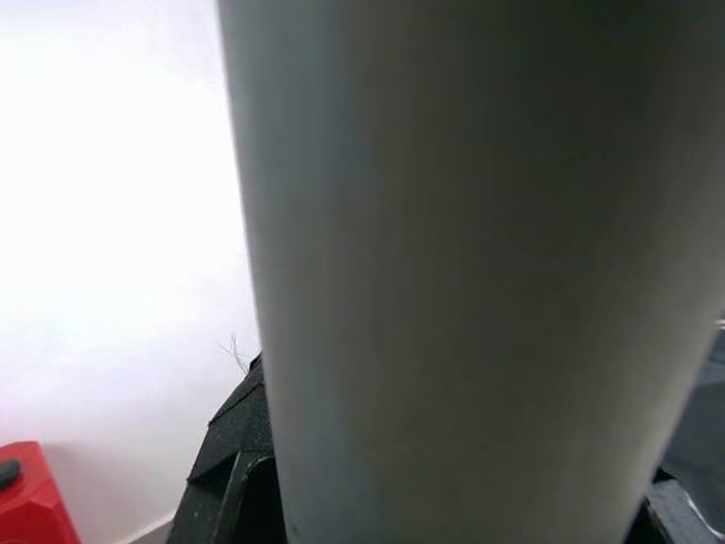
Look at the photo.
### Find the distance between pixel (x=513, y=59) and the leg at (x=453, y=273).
0.7 inches

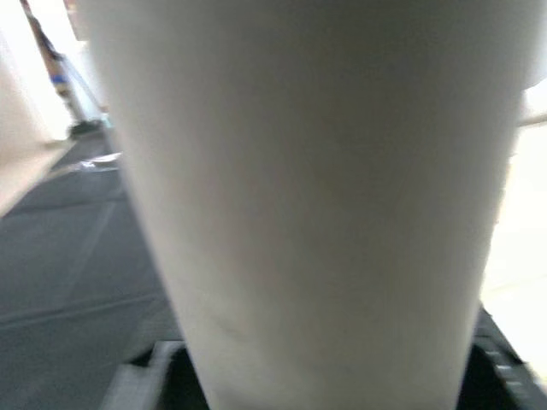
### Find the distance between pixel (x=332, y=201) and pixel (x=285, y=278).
0.5 inches

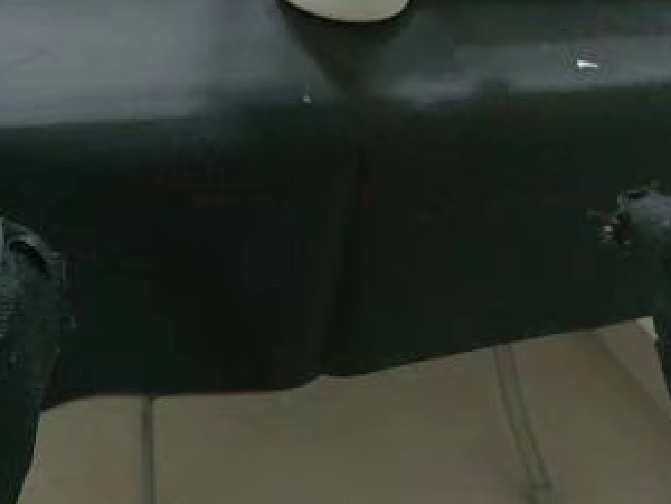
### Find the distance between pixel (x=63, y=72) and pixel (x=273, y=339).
4.5 inches

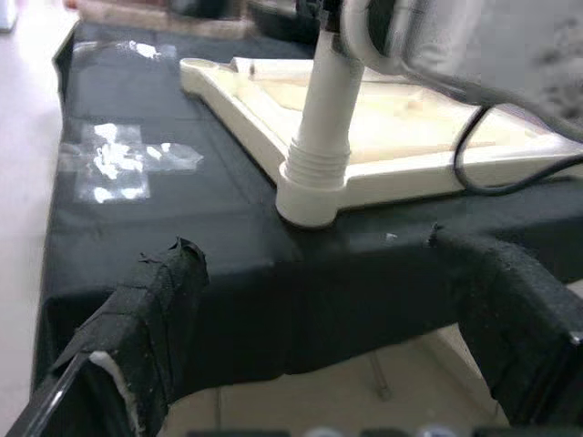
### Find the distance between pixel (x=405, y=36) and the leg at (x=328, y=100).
2.7 inches

